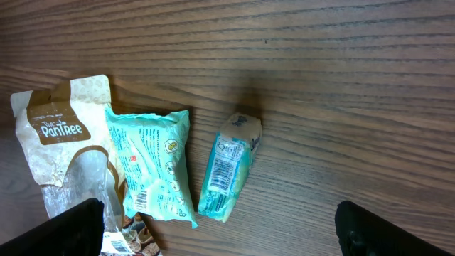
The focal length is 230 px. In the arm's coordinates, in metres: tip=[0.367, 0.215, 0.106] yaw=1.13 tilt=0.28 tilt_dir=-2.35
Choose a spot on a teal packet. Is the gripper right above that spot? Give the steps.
Teal packet: pixel (237, 139)
Where the gripper would land: (250, 149)
Offset right in the picture ≈ -0.008 m
Offset up in the picture ≈ 0.007 m
Picture right, in the arm's axes = (cos(yaw), sin(yaw)) = (cos(1.13), sin(1.13)) = (0.427, 0.904)
Picture up, in the arm's axes = (-sin(yaw), cos(yaw)) = (-0.904, 0.427)
Move = offset right * picture right + offset up * picture up = -0.008 * (0.427, 0.904) + 0.007 * (-0.904, 0.427) = (-0.010, -0.004) m
Goal = tip + move = (0.367, 0.215) + (-0.010, -0.004) = (0.357, 0.211) m
Distance to move = sqrt((-0.010)^2 + (-0.004)^2) = 0.011 m
Lined up (within 0.02 m)? 0.011 < 0.02, so yes
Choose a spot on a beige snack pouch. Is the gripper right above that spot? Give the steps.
Beige snack pouch: pixel (62, 131)
Where the gripper would land: (250, 149)
Offset right in the picture ≈ -0.213 m
Offset up in the picture ≈ -0.023 m, after correcting for the viewing angle (in raw pixels, the point is above the landing spot)
Picture right, in the arm's axes = (cos(yaw), sin(yaw)) = (cos(1.13), sin(1.13)) = (0.427, 0.904)
Picture up, in the arm's axes = (-sin(yaw), cos(yaw)) = (-0.904, 0.427)
Move = offset right * picture right + offset up * picture up = -0.213 * (0.427, 0.904) + (-0.023) * (-0.904, 0.427) = (-0.070, -0.202) m
Goal = tip + move = (0.367, 0.215) + (-0.070, -0.202) = (0.297, 0.013) m
Distance to move = sqrt((-0.070)^2 + (-0.202)^2) = 0.214 m
Lined up (within 0.02 m)? 0.214 >= 0.02, so no
